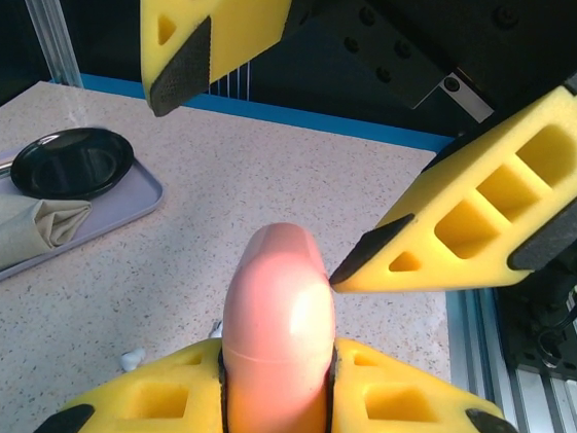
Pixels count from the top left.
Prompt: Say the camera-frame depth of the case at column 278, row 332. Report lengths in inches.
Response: 2.6

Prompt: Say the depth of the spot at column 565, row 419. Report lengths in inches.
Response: 13.6

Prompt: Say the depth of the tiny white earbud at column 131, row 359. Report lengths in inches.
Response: 13.3

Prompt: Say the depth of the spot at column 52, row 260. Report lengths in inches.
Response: 16.5

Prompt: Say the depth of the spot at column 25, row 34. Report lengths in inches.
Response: 25.9

